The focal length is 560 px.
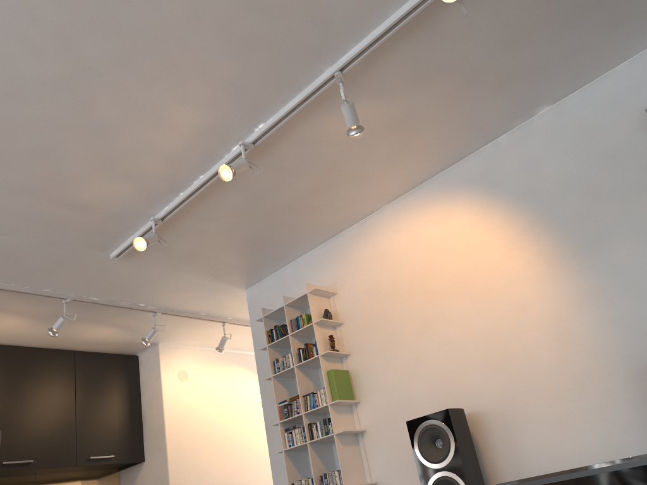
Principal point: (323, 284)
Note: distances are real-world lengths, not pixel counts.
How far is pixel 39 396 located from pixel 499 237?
401cm

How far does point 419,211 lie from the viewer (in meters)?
3.62

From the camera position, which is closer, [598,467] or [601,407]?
[598,467]

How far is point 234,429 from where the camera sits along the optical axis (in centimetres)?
573

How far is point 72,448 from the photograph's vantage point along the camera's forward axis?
15.9ft

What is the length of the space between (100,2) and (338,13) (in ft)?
3.00

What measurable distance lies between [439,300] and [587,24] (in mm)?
1622

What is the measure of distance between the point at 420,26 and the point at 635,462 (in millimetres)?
2094

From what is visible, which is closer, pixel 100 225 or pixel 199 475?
pixel 100 225

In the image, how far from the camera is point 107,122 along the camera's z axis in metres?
2.60

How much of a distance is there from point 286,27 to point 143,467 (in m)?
4.38

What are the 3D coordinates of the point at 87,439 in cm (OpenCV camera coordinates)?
(-210, 138, 497)

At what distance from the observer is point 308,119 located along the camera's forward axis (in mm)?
2847

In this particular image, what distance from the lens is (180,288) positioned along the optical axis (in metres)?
4.42

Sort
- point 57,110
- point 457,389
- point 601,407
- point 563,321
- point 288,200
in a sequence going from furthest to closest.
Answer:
1. point 288,200
2. point 457,389
3. point 563,321
4. point 601,407
5. point 57,110

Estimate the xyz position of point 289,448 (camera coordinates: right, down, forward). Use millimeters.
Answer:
(-230, 1095, 3738)

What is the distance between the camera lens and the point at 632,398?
261 centimetres

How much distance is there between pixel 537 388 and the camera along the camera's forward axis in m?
2.92

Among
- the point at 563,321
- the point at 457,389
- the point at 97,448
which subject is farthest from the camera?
the point at 97,448

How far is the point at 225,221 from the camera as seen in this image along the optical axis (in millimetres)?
3616

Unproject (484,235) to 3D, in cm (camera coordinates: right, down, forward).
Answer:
(94, -28, 327)

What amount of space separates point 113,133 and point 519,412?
8.19 feet

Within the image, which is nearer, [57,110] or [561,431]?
[57,110]
